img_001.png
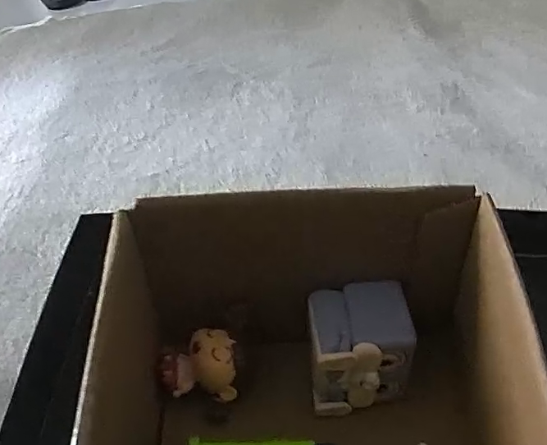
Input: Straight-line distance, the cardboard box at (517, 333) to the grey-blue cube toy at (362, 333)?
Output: 7.1 centimeters
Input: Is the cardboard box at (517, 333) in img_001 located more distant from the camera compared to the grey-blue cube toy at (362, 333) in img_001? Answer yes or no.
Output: no
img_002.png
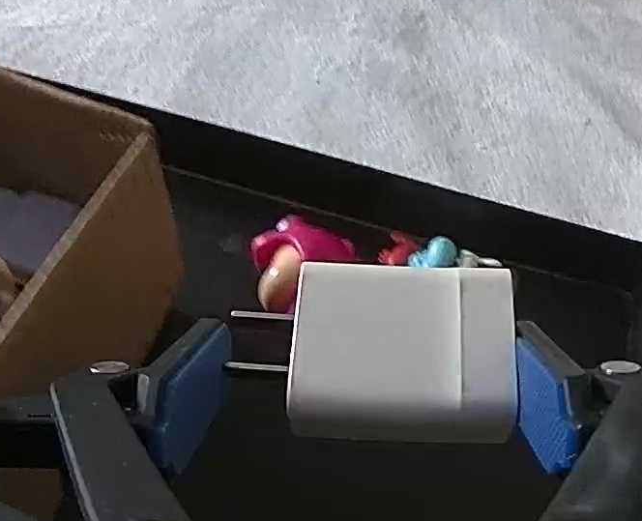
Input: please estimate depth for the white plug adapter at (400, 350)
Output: 12.9 centimeters
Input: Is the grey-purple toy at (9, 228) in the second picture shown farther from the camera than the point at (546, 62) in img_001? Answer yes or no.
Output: no
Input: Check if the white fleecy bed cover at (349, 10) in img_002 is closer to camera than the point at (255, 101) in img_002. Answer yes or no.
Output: no
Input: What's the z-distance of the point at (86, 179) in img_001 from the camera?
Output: 44.6 centimeters
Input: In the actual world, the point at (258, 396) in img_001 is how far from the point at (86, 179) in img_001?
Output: 24.3 centimeters
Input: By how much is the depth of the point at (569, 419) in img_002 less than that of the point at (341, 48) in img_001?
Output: 48.0 centimeters
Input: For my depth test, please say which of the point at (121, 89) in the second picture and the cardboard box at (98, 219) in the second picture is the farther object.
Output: the point at (121, 89) in the second picture
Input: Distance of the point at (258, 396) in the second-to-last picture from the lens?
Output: 27.8 centimeters
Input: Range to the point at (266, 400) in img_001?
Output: 27.7 centimeters
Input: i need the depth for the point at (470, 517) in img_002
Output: 25.4 centimeters
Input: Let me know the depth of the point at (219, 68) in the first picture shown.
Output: 56.3 centimeters
